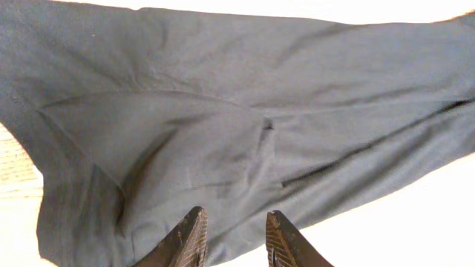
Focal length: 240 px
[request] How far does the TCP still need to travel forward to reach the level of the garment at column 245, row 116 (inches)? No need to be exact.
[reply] 7 inches in the pointing direction.
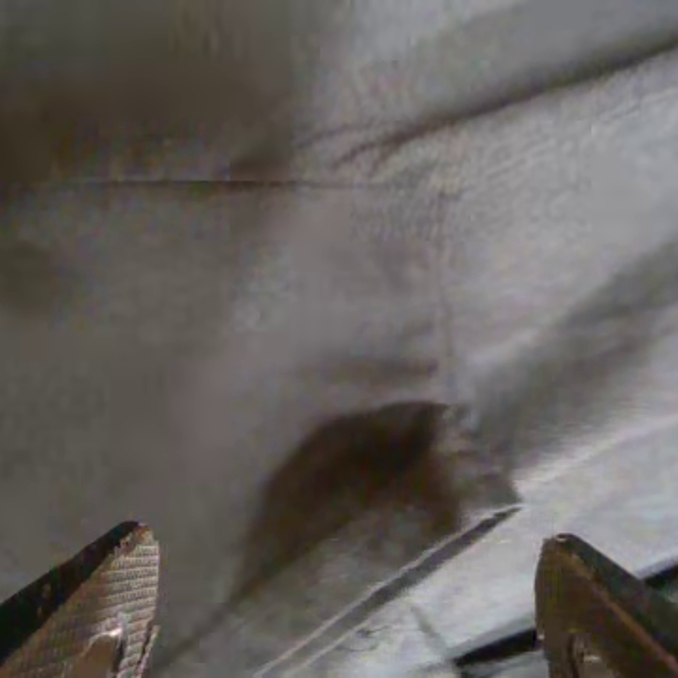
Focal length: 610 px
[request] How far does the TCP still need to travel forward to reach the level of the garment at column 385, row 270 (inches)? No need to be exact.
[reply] 2 inches in the pointing direction.
